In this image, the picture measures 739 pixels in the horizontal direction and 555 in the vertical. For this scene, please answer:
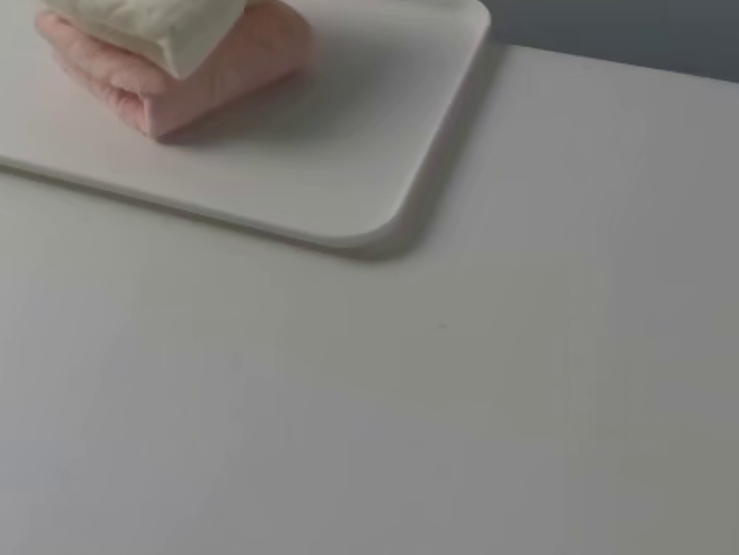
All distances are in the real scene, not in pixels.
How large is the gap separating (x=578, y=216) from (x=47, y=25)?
11.45 inches

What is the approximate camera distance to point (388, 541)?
37.2 centimetres

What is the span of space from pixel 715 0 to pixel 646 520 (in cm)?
38.7

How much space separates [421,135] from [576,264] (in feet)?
0.387

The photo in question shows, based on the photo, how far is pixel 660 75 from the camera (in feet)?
1.875

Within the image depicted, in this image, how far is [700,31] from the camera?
0.657m

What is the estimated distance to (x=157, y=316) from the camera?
44.3cm

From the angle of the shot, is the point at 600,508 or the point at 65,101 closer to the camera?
the point at 600,508

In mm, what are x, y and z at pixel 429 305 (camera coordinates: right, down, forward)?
(28, 13, 452)

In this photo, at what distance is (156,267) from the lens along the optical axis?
1.519 ft

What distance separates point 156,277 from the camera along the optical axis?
459 mm

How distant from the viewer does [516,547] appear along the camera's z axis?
37.1 cm

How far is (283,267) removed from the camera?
46.5 cm

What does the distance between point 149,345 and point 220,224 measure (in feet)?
0.261

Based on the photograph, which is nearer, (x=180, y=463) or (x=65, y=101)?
(x=180, y=463)

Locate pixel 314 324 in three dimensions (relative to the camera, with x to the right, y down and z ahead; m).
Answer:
(-0.025, 0.021, 0.442)

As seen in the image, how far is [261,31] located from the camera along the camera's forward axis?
51.9 cm

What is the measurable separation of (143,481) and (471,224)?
20.4cm

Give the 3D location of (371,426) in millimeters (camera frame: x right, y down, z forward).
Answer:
(1, 62, 406)

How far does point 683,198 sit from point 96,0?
0.305m
